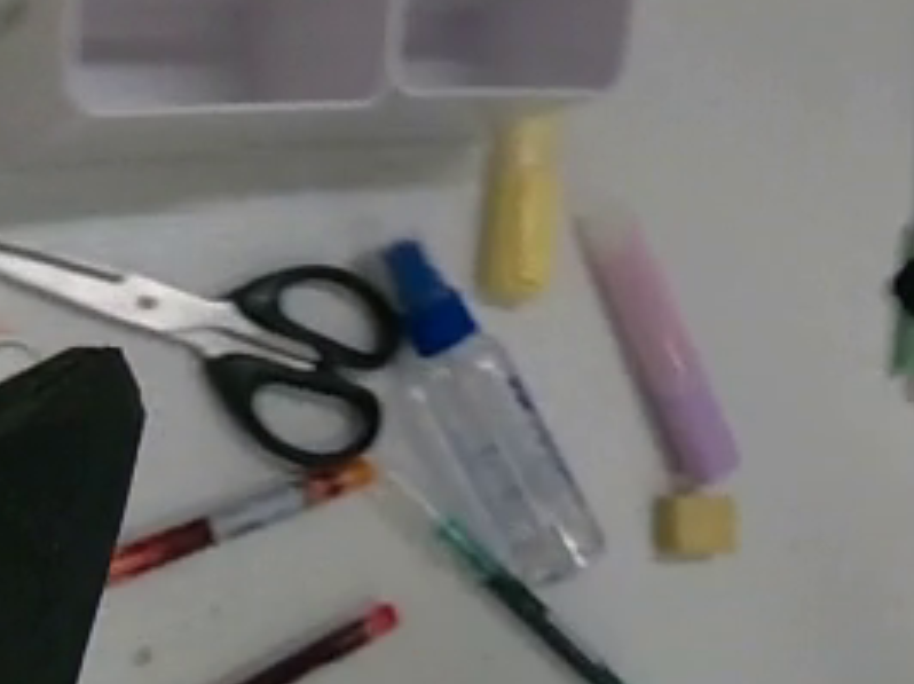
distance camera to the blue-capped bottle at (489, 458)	45.5 cm
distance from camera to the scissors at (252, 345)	41.9 cm
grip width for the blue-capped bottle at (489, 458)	4.2 cm
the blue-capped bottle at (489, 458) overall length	11.8 cm
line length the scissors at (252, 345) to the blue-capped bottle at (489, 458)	9.0 cm
